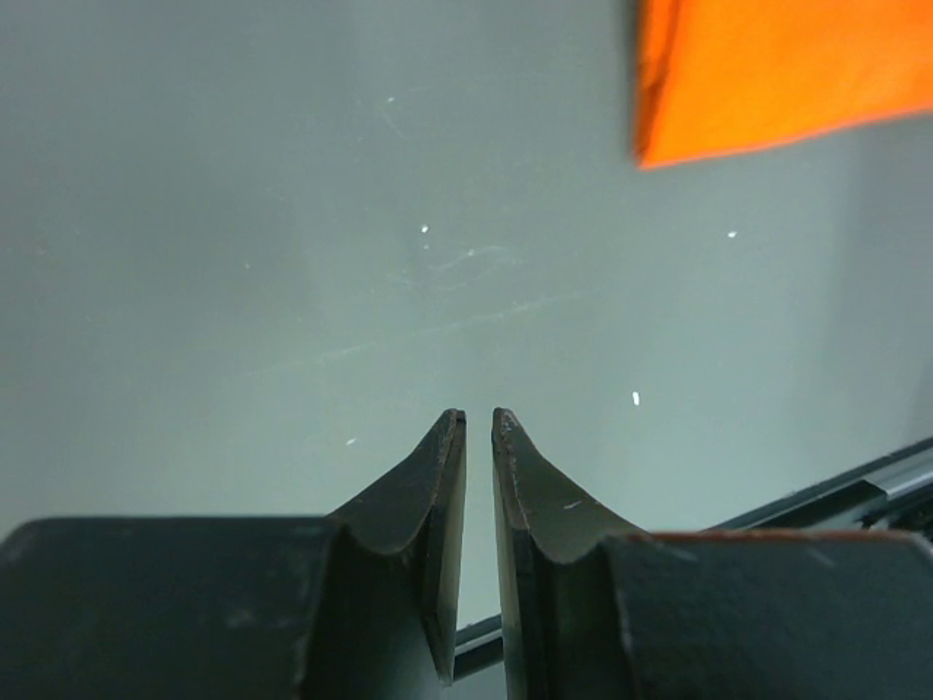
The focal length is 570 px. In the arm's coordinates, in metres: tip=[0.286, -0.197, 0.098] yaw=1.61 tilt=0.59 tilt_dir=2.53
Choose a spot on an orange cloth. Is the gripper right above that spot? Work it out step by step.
Orange cloth: pixel (736, 73)
Spot straight below the gripper: (398, 320)
Gap right in the picture ≈ 0.141 m
Gap up in the picture ≈ 0.088 m
Picture right, in the arm's axes = (cos(yaw), sin(yaw)) = (cos(1.61), sin(1.61)) = (-0.039, 0.999)
Picture up, in the arm's axes = (-sin(yaw), cos(yaw)) = (-0.999, -0.039)
Move = gap right * picture right + gap up * picture up = 0.141 * (-0.039, 0.999) + 0.088 * (-0.999, -0.039) = (-0.093, 0.137) m
New position = tip + move = (0.286, -0.197) + (-0.093, 0.137) = (0.193, -0.060) m
Length of the move = sqrt((-0.093)^2 + 0.137^2) = 0.166 m
Lined up (within 0.02 m)? 0.166 >= 0.02, so no
